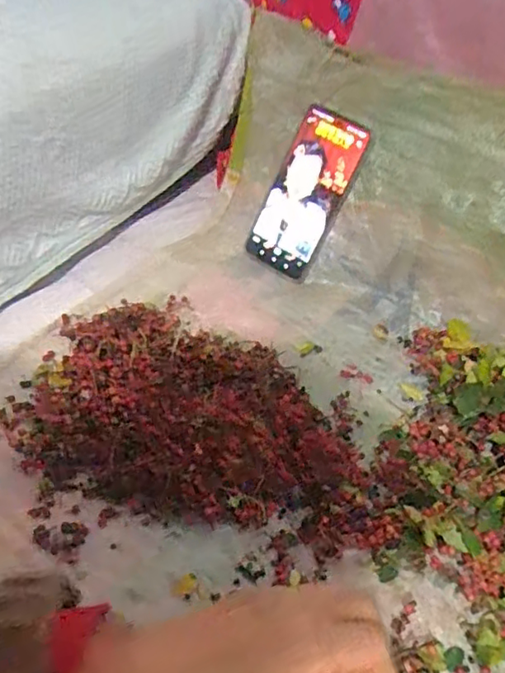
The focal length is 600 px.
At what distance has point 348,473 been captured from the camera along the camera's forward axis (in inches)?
17.39

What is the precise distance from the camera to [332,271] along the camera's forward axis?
62.7 centimetres

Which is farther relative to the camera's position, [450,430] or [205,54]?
[205,54]

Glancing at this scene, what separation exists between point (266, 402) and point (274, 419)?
0.73 inches

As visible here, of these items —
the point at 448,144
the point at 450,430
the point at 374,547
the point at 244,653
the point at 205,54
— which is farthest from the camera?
the point at 205,54

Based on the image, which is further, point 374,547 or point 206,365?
point 206,365

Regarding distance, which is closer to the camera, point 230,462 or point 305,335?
point 230,462

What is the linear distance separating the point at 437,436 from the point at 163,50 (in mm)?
448

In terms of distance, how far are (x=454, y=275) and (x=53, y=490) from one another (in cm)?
40.3

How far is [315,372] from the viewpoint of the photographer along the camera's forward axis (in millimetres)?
533

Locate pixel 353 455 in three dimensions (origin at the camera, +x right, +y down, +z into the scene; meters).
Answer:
(0.078, 0.092, 0.456)

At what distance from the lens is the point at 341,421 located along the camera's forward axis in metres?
0.487

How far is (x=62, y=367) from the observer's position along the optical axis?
49.3 cm

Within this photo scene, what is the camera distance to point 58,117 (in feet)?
1.686

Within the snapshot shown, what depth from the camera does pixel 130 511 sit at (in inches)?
16.18

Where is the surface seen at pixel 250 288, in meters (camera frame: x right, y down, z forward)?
(-0.002, -0.047, 0.604)

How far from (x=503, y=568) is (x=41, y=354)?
0.388 m

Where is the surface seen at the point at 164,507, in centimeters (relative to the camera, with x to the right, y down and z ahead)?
(-6.1, 11.9, 41.3)

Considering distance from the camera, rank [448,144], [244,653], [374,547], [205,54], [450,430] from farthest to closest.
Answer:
[205,54], [448,144], [450,430], [374,547], [244,653]

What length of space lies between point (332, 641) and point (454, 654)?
157mm

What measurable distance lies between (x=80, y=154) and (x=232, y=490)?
331 mm

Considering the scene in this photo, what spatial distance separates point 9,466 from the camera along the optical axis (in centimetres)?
42.2

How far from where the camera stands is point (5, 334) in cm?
52.7
